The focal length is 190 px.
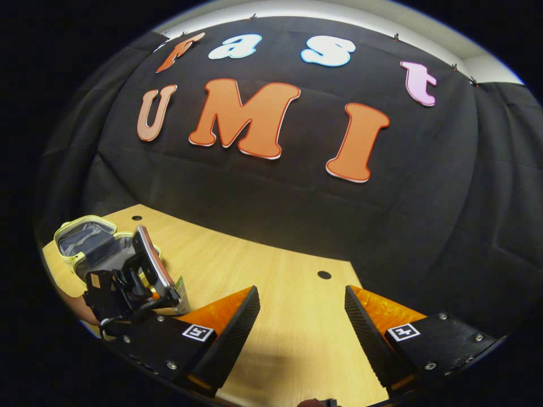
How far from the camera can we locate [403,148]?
490 mm

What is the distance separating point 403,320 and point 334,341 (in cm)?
38.5

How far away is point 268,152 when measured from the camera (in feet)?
1.93

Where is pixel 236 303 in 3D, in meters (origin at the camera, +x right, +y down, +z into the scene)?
(-0.029, 0.082, 0.113)

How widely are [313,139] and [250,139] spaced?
209mm

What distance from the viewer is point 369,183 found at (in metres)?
0.56

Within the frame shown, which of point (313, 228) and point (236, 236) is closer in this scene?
point (313, 228)

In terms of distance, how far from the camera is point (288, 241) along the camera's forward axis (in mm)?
701

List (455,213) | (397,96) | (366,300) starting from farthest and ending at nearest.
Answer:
(455,213)
(397,96)
(366,300)

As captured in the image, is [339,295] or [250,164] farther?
[250,164]

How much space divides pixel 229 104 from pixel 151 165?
0.47m

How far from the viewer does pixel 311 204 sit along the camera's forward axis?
62.7cm

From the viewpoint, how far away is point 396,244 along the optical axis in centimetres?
61.2

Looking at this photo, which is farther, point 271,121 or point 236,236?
point 236,236

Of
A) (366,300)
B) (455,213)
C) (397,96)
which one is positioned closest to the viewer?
(366,300)

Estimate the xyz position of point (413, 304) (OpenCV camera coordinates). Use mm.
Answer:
(674, 576, 560)

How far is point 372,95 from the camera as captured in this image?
0.45 metres

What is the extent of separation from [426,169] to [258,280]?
74.7 centimetres

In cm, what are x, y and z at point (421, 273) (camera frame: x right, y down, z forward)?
(72.9, 40.2, 61.1)

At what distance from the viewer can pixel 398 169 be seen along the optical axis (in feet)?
1.70

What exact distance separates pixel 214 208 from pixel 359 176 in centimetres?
56.1

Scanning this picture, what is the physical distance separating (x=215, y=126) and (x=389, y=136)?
0.62 m

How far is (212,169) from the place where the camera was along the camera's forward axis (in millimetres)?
649
